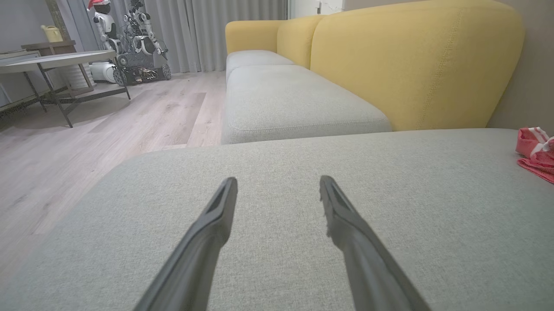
Question: If I'm looking through this camera, how far away is the table @ (60, 60)? Reply in plain English.
Answer: 1370 millimetres, roughly.

Question: does pixel (331, 257) exceed 460 millimetres in distance from the camera
Answer: No.

Question: Need depth of pixel (188, 15) from the camera. Reply in plain English.
Answer: Its depth is about 3002 millimetres.

